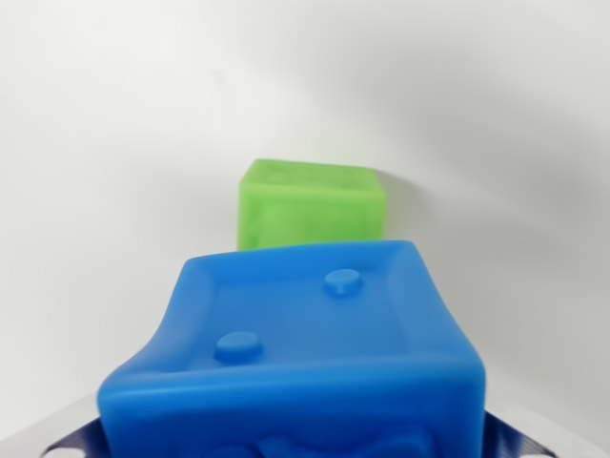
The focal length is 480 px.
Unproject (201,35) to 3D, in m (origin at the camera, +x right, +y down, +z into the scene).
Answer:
(-0.048, -0.084, 0.209)

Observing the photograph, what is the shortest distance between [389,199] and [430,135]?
0.034 m

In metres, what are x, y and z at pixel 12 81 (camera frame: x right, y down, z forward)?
(-0.133, -0.066, 0.215)

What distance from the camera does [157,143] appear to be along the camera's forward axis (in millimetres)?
222

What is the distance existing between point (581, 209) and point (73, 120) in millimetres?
237

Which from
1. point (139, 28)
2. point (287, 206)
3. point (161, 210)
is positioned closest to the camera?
point (287, 206)

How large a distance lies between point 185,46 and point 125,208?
0.080 meters

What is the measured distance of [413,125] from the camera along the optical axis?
0.218 meters

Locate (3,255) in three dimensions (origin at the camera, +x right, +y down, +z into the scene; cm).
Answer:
(-15.1, 1.2, 23.7)

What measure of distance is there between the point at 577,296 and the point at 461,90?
117mm

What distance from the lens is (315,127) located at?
0.219 metres

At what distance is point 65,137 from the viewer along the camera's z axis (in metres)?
0.221

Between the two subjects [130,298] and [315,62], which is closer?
[315,62]

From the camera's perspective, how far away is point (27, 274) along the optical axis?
0.786 feet

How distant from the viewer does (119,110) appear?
21.8cm

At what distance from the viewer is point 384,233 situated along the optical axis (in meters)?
0.231

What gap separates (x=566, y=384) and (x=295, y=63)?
211 millimetres

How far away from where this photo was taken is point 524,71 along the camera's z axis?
21.2cm

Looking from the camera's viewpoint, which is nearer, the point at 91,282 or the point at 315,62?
the point at 315,62

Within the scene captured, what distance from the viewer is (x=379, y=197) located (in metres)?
0.176

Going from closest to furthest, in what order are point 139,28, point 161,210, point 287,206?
1. point 287,206
2. point 139,28
3. point 161,210

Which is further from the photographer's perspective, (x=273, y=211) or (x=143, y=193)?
(x=143, y=193)

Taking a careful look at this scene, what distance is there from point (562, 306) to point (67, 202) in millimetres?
246
